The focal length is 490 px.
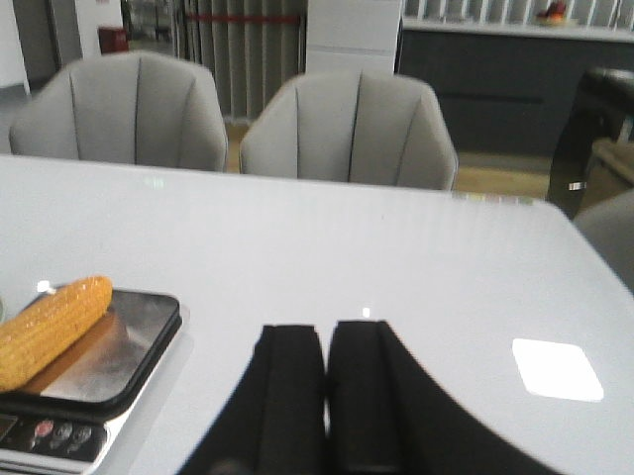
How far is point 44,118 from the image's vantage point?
1125mm

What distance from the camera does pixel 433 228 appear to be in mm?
741

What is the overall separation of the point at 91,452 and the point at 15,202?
0.551 meters

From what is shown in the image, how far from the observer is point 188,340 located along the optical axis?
0.479 metres

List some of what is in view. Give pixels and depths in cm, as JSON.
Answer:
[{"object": "table", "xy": [416, 257], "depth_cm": 65.3}]

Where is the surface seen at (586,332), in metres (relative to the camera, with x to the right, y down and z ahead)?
(0.291, 0.115, 0.526)

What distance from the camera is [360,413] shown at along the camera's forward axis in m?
0.084

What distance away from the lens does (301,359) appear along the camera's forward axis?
0.329 ft

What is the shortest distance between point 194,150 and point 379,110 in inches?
17.45

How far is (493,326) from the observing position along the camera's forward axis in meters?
0.527

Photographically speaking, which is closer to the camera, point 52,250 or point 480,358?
point 480,358

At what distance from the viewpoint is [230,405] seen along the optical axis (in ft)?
0.279

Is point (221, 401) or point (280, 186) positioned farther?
point (280, 186)

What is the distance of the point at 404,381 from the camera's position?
88 mm

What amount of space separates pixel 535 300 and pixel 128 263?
0.492 metres

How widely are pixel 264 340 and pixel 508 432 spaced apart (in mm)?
366

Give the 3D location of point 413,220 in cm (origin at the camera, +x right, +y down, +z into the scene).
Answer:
(15.6, -0.9, 76.4)

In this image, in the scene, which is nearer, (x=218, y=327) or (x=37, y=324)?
(x=37, y=324)
